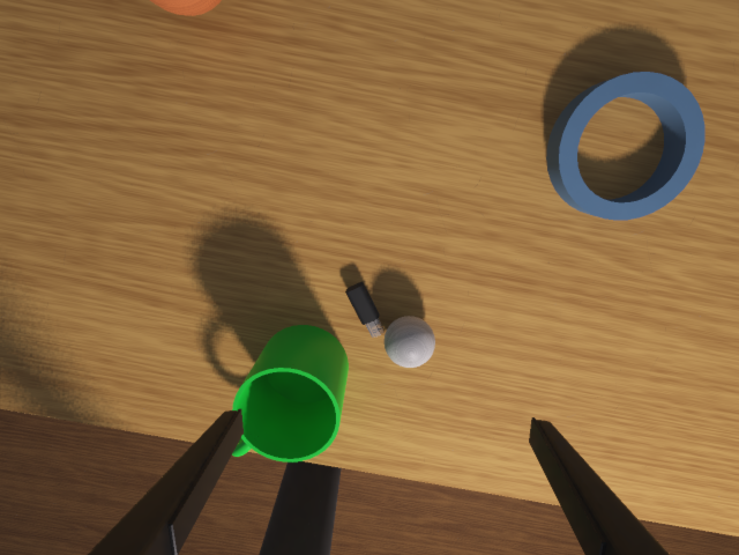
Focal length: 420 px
Input: how far the plug from gripper fingers
Output: 222 millimetres
Input: Where is the roll of tape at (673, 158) vertically relative to where my hand is pointing, in the wrist camera image?
Output: 81 millimetres up
Input: I need to know whether point (97, 109) is less than 710 millimetres from the hand's fingertips. Yes or no?
Output: yes
Input: Tell me the sideways offset of the ball at (409, 341) relative to the end effector.
Output: 18 millimetres to the right
Input: If I wanted my jaws lined up with point (479, 276), how far would I slide sideways?
Output: 79 millimetres to the right
Input: Looking down the gripper's axis, how far ahead of the tips is the ball at (409, 341)?
Output: 193 millimetres
Input: Which lies nearer to the arm's fingertips, point (125, 347) or the mug?
Output: the mug
Input: In the left-right direction, how far is the roll of tape from the fingers?
Output: 212 millimetres to the right
